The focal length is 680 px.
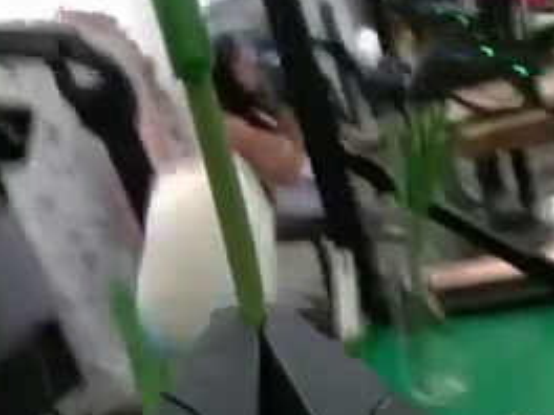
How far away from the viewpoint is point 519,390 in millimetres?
709

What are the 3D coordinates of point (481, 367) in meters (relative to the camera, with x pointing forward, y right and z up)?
(0.774, 0.219, -0.176)

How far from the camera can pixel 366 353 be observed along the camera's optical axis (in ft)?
2.853

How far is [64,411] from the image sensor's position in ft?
10.893

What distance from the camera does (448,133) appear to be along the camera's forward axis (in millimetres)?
688

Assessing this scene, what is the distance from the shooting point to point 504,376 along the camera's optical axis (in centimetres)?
74.6

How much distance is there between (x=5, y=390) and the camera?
2900 mm

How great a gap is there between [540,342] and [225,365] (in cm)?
79.0

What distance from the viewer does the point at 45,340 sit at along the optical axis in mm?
3240

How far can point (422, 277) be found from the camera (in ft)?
2.292

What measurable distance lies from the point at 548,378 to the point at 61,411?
120.23 inches

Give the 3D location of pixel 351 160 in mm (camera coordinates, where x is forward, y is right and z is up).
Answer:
(873, 88, 58)

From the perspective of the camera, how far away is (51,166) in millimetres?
3431

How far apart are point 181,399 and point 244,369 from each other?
0.038 ft

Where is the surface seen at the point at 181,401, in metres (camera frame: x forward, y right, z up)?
(0.072, -0.010, -0.021)
